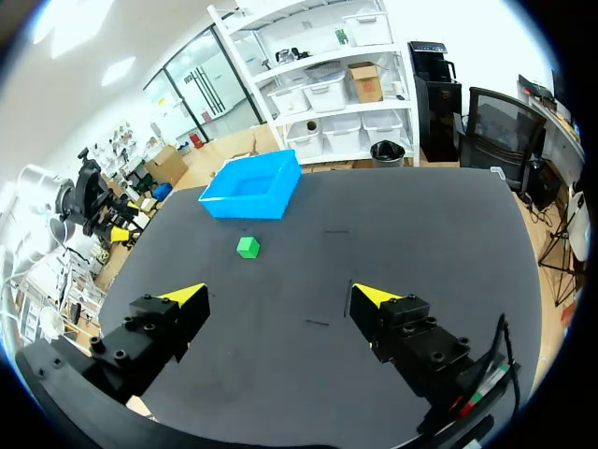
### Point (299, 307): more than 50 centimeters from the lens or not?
No

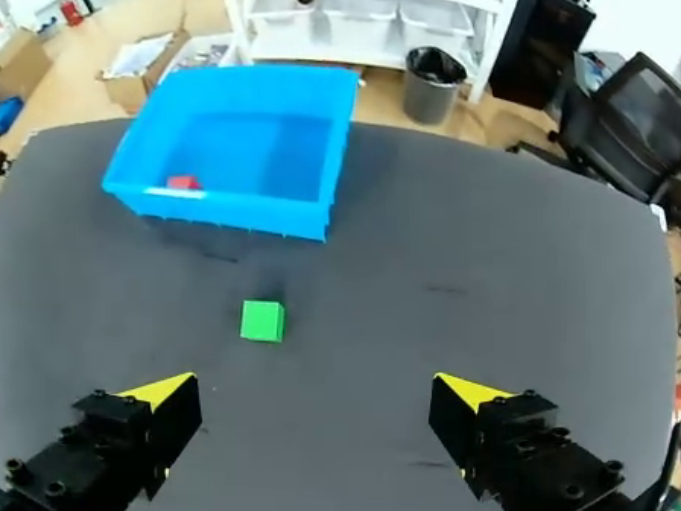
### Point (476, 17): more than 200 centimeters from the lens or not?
No

